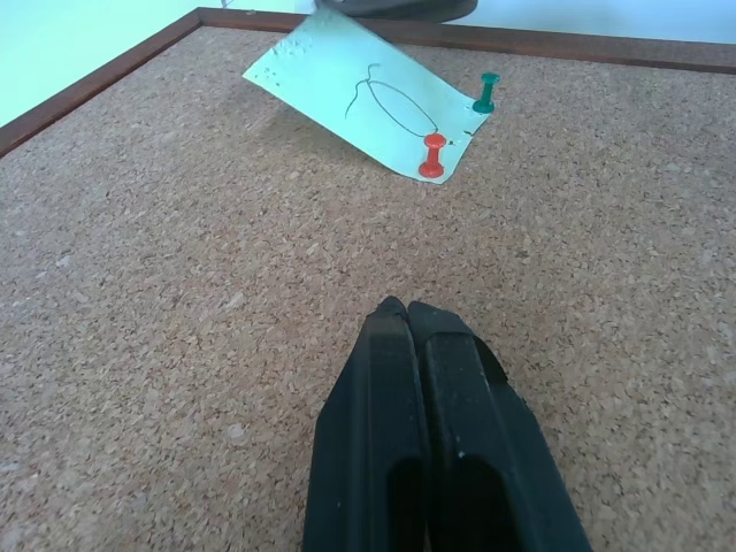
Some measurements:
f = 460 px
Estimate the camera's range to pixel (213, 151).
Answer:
The estimated depth of pixel (213, 151) from the camera is 16.6 cm.
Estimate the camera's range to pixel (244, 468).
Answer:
The estimated depth of pixel (244, 468) from the camera is 9.0 cm.
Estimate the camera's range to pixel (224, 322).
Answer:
The estimated depth of pixel (224, 322) from the camera is 11.4 cm.
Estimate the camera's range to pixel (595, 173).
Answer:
The estimated depth of pixel (595, 173) from the camera is 13.5 cm.
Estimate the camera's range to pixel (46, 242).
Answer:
The estimated depth of pixel (46, 242) from the camera is 14.3 cm.
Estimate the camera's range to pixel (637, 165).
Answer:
The estimated depth of pixel (637, 165) from the camera is 13.6 cm.
